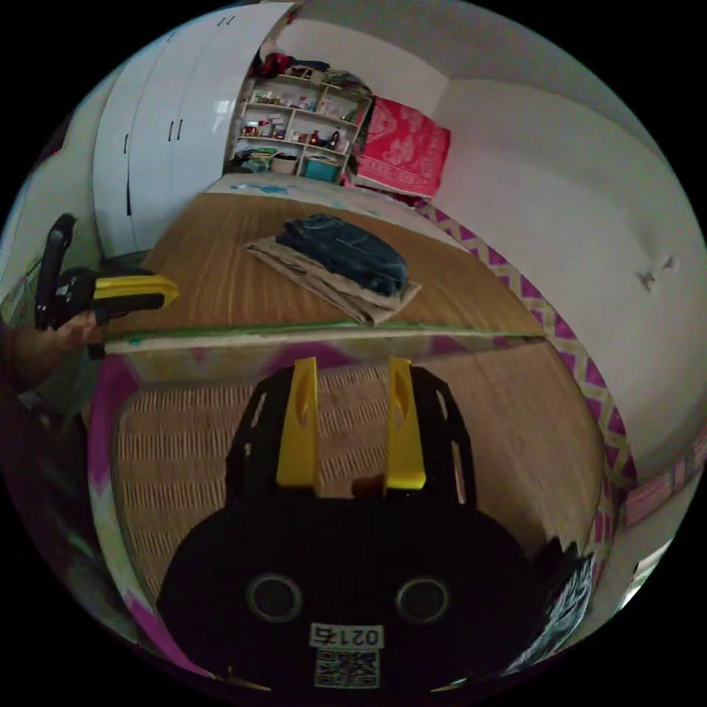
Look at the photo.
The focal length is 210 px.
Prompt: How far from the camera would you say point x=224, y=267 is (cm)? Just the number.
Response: 47

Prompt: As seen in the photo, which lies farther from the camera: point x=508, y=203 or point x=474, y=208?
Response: point x=474, y=208

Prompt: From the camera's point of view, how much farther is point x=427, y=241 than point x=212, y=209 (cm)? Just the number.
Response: 66

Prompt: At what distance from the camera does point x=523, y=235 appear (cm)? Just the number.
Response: 132

